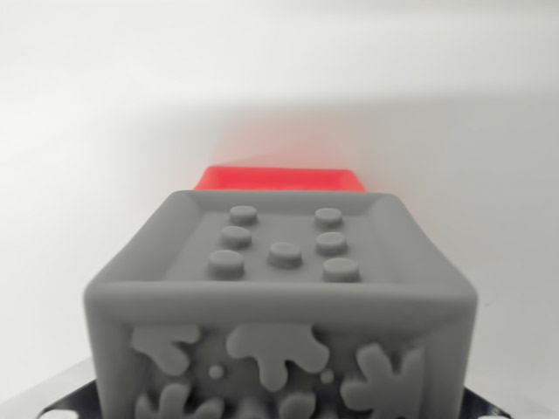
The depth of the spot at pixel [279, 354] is 0.070 m.
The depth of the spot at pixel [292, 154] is 0.162 m.
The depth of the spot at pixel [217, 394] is 0.074 m.
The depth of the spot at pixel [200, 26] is 0.150 m.
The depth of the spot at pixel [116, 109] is 0.158 m.
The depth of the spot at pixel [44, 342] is 0.184 m.
